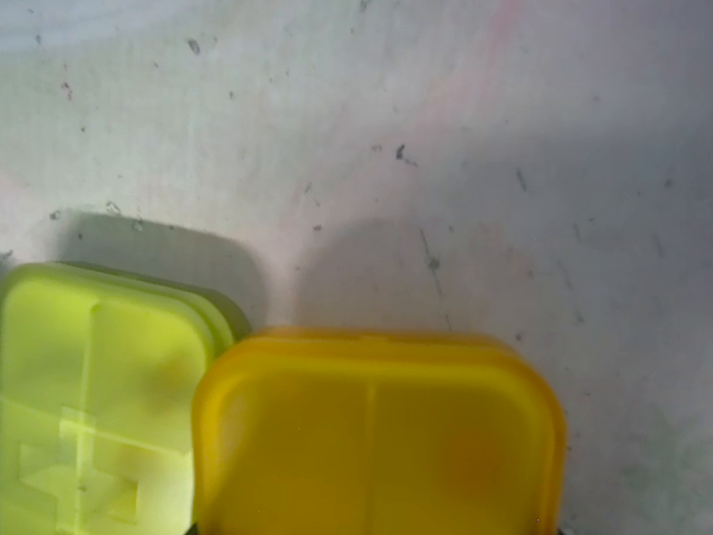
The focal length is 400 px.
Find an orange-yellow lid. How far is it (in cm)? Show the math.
Pixel: (316, 516)
Edges: (195, 488), (559, 488)
Size in pixels = 559 - 195 = 364 px
Real size ≈ 7.0 cm
Distance from the camera = focal length * real size / size in pixels = 400 * 7.0 / 364 = 7.7 cm
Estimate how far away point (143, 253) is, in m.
0.117
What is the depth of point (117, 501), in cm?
10.4
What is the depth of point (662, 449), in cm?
9.4
